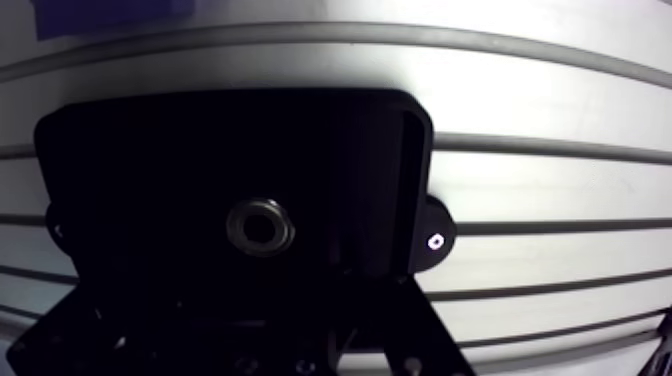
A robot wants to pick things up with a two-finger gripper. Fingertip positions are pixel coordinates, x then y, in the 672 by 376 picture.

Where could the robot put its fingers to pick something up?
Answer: [[372, 179], [456, 149]]

